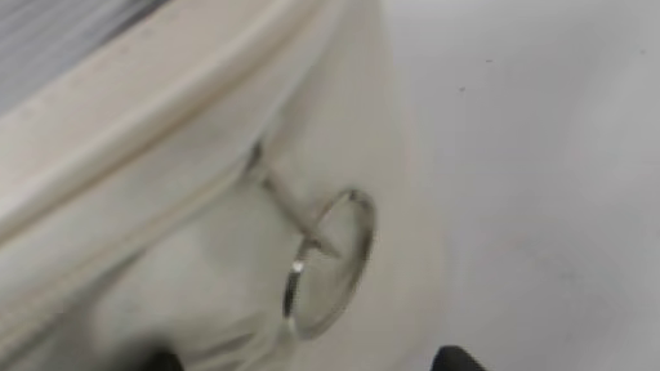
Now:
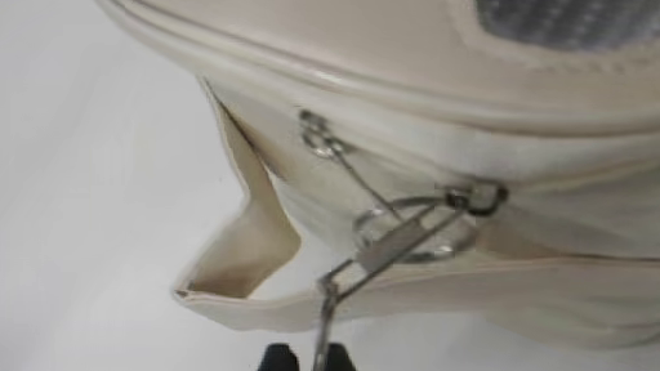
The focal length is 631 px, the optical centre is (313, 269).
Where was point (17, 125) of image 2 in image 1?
out of view
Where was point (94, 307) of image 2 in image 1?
out of view
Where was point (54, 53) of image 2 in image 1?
out of view
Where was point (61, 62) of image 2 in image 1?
out of view
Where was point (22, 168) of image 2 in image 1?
out of view
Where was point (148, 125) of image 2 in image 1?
out of view
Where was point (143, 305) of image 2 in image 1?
out of view
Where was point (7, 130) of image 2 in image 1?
out of view
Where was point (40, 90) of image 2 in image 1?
out of view
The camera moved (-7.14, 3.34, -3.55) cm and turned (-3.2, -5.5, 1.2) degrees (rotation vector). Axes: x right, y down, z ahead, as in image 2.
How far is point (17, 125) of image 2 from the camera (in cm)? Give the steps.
Same point in image 1: out of view, so can't triangulate
Depth ≈ 33.7 cm
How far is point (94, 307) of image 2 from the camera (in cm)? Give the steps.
Same point in image 1: out of view, so can't triangulate
Depth ≈ 27.8 cm
